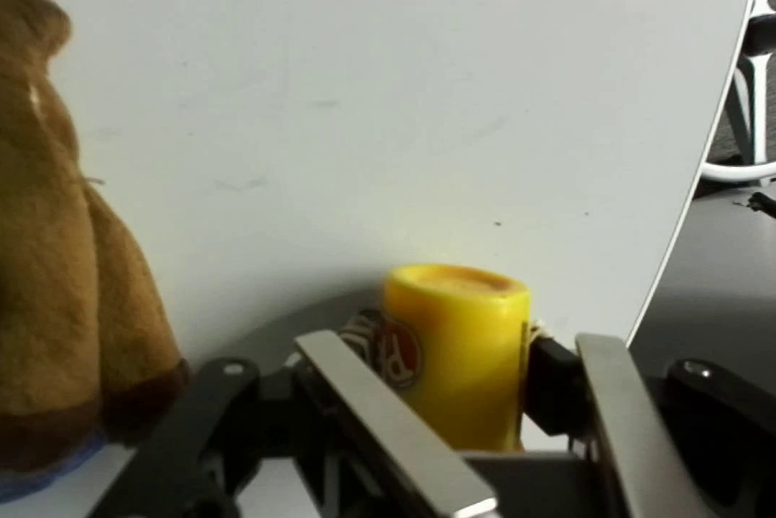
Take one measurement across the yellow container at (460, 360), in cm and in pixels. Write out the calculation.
Real size ≈ 3.9 cm
Edges: (374, 349), (525, 364)
Size in pixels = √((525 − 374)² + (364 − 349)²) = 152 px
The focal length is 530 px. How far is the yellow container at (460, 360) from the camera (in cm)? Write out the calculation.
Distance from the camera = focal length × real size / size in pixels = 530 × 3.9 / 152 = 13.6 cm
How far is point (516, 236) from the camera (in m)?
0.164
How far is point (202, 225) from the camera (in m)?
0.160
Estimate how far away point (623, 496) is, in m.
0.075
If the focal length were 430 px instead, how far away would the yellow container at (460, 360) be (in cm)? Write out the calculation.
Distance from the camera = focal length × real size / size in pixels = 430 × 3.9 / 152 = 11.0 cm
